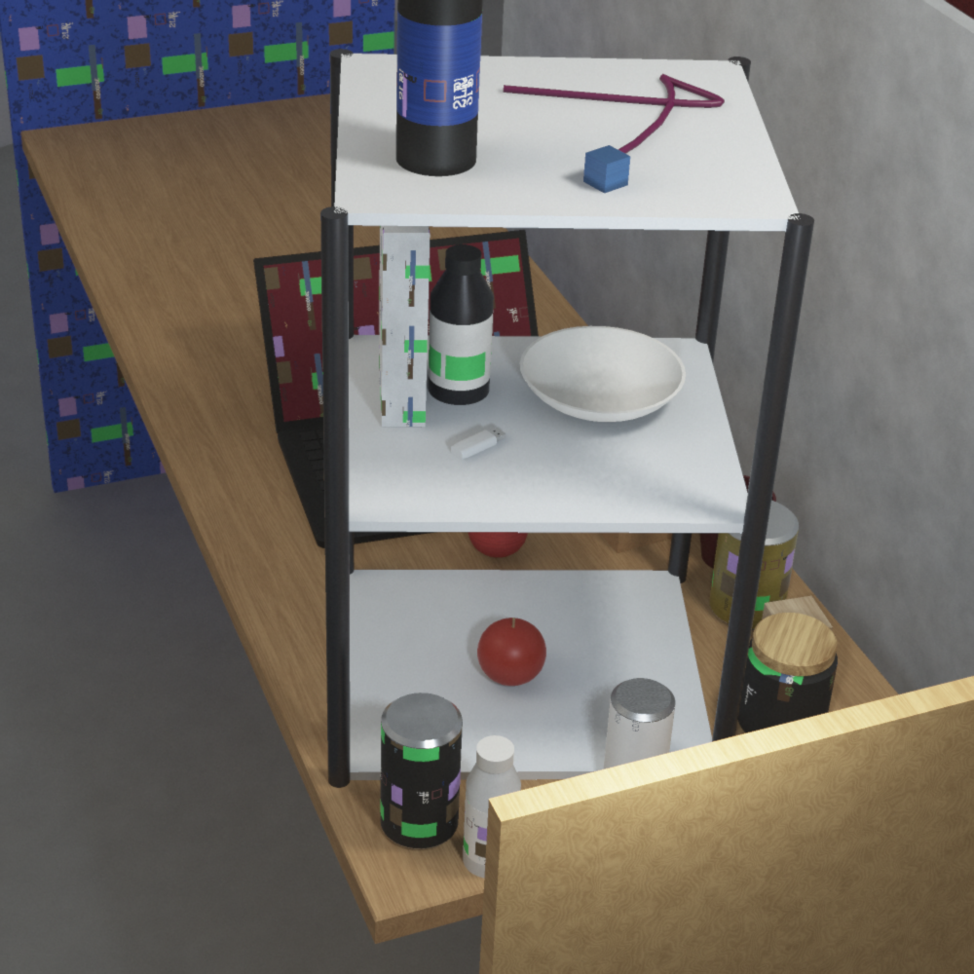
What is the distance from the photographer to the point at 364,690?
173.0 centimetres

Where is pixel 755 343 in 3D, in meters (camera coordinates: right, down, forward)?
(0.328, -0.175, 2.321)

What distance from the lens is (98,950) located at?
7.488ft

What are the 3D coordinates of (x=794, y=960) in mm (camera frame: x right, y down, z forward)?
(213, 328, 1315)

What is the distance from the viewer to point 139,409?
2.152m

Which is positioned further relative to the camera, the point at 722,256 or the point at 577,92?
the point at 722,256

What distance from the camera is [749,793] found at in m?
1.193

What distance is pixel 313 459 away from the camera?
202.3 centimetres

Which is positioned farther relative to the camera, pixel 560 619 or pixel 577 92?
pixel 560 619

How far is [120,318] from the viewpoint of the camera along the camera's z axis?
2.272 m

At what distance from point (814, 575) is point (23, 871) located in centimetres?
104.9

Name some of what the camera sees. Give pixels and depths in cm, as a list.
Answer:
- plug [477, 443]: 156.8 cm

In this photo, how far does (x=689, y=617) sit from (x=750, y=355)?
58.1 centimetres

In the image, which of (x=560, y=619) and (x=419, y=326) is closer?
(x=419, y=326)

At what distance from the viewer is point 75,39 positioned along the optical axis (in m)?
2.641

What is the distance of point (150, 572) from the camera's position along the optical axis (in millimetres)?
2885

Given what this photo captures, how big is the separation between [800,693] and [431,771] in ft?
1.128

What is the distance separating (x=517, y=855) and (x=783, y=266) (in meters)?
0.484
